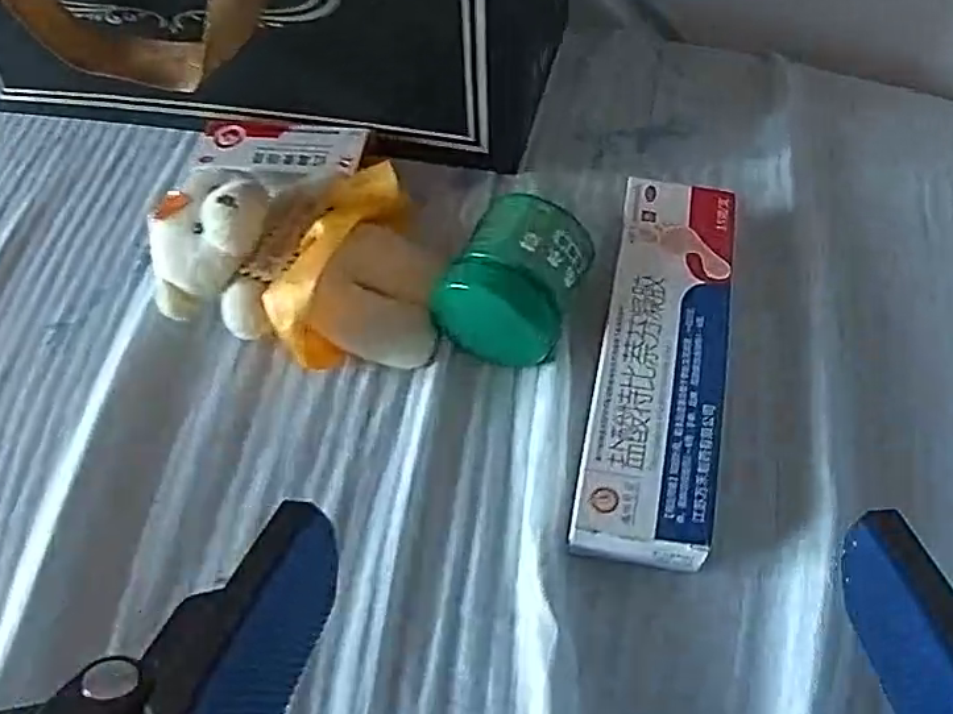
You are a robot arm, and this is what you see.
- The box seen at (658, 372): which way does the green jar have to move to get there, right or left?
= right
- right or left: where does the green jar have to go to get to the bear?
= left
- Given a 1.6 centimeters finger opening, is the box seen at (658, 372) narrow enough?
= no
